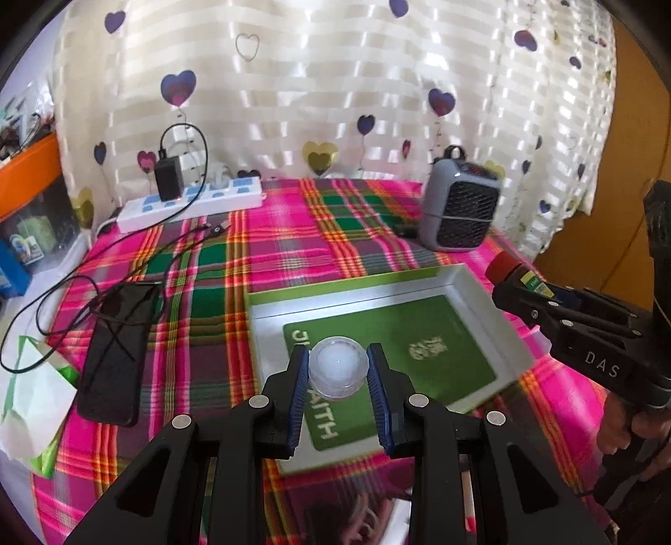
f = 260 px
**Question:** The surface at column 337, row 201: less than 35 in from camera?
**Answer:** Yes

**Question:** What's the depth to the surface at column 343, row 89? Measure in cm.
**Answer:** 36.1 cm

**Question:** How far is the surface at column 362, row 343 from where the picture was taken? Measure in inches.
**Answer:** 8.9 in

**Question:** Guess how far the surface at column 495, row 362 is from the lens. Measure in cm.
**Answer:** 22.2 cm

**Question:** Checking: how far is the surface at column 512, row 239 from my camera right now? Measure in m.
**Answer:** 0.822 m

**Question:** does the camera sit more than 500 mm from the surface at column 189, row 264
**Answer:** No

